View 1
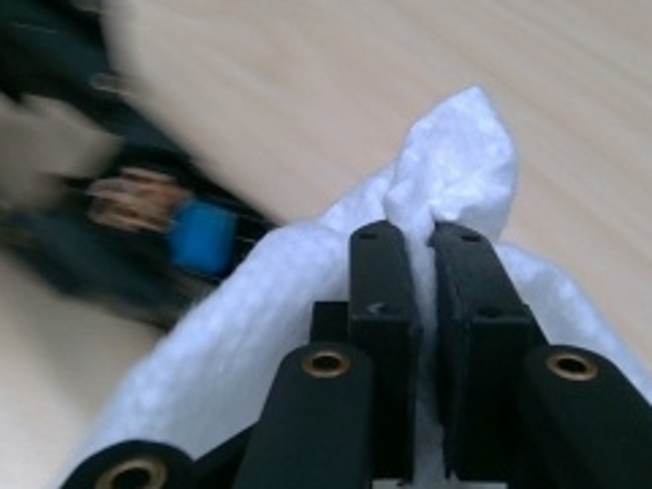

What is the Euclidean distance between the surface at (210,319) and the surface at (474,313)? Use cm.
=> Around 3.6 centimetres, point to point.
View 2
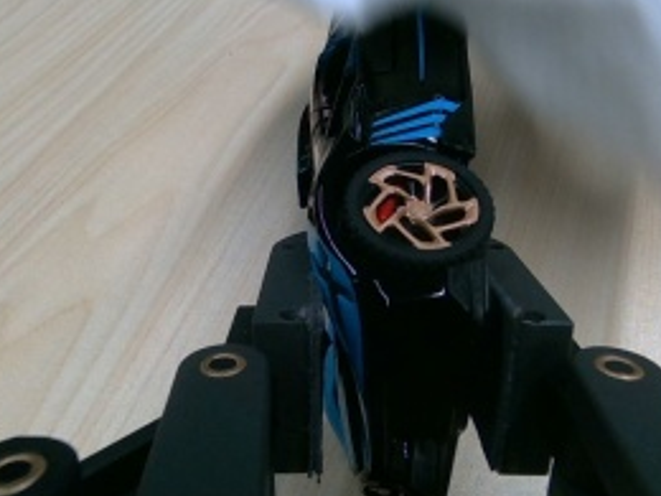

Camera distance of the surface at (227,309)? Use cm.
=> Somewhere near 14.8 centimetres.
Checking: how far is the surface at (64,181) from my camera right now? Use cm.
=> Its depth is about 18.0 centimetres.
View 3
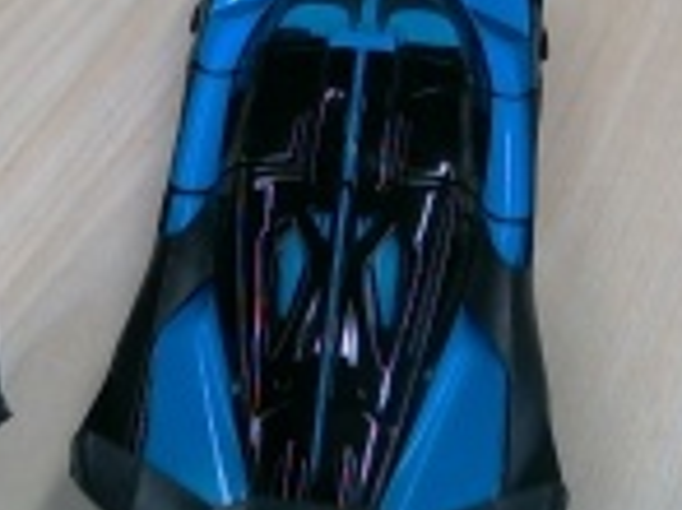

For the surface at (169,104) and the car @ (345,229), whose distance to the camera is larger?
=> The surface at (169,104), it's more distant.
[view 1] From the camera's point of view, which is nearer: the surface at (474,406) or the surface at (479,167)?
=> The surface at (474,406), I think.
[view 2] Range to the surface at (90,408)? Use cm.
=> Estimated at 13.4 centimetres.
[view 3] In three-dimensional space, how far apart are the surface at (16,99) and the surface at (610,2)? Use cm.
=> My estimate is 12.9 centimetres.
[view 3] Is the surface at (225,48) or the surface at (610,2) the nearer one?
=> The closer one is the surface at (225,48).
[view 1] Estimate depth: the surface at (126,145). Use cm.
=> Roughly 15.1 centimetres from the viewpoint.
